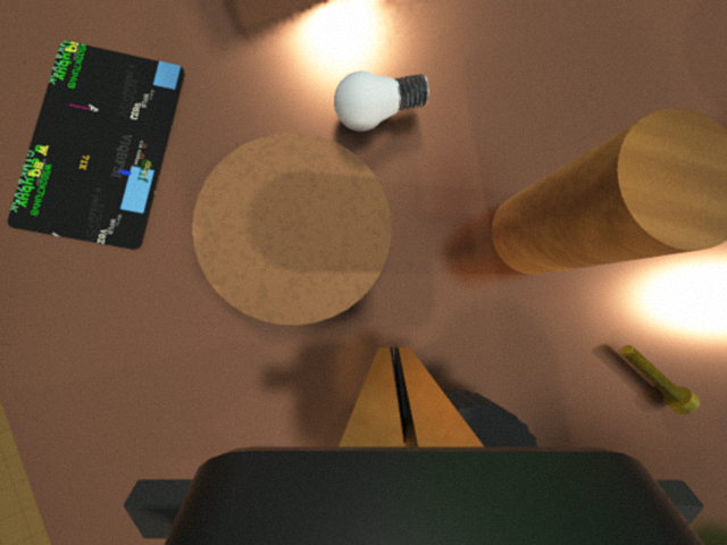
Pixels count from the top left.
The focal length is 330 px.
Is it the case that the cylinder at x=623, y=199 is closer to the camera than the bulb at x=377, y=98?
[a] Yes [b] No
a
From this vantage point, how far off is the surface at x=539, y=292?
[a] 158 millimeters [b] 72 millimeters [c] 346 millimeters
a
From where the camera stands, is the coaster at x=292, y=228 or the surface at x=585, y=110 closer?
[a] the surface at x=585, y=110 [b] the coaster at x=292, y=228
b
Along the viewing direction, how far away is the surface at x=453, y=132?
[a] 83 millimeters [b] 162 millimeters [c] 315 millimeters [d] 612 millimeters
b
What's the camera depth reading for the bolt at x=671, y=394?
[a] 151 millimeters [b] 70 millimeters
a
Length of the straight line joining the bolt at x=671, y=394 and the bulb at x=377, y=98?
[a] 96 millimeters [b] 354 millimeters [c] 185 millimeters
c
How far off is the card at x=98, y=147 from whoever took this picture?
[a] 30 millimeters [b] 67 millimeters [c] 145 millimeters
c
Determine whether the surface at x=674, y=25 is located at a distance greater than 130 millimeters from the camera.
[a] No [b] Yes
b
